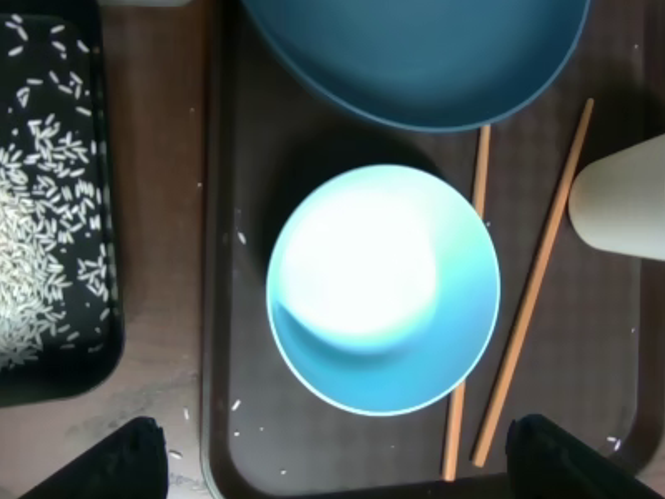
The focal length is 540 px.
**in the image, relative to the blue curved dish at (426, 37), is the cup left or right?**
Right.

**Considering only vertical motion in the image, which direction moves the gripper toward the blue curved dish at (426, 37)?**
Up.

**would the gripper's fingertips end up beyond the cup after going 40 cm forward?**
Yes.

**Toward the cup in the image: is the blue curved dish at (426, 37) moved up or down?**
Down.

